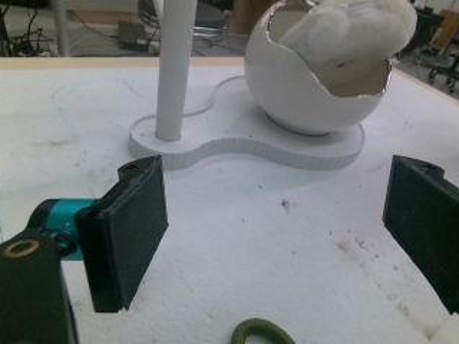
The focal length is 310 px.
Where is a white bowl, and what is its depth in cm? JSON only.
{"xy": [316, 102], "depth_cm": 25.1}
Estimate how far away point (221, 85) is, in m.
0.34
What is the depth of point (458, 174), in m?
0.35
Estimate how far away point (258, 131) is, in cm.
28.4
